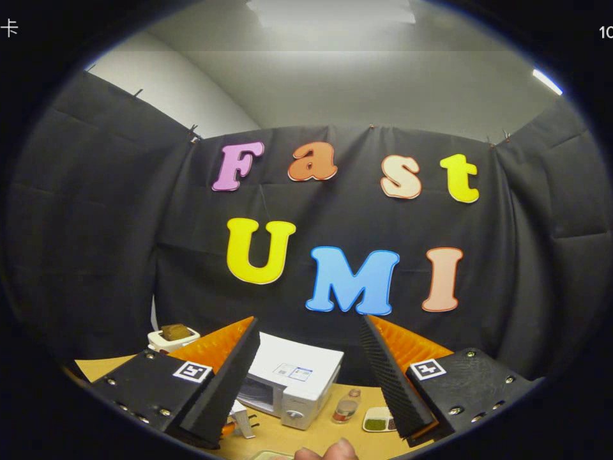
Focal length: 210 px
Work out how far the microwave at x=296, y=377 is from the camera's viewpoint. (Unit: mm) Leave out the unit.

359

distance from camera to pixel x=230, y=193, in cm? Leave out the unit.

92.8

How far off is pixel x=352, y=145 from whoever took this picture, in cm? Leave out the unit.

83.6

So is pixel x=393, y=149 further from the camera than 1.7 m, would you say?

No

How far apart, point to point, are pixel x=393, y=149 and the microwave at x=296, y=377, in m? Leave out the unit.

0.997

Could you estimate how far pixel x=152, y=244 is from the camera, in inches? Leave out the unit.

33.2

